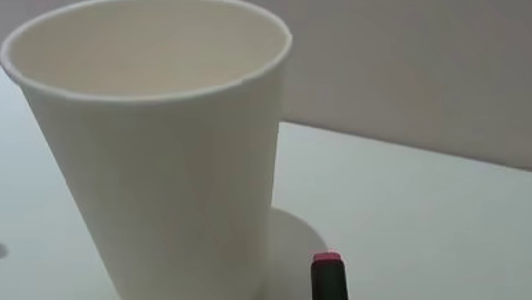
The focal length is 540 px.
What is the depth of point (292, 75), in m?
0.36
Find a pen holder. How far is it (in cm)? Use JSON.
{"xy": [158, 178], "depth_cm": 17.8}
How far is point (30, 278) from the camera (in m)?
0.28
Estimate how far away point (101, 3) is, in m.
0.20
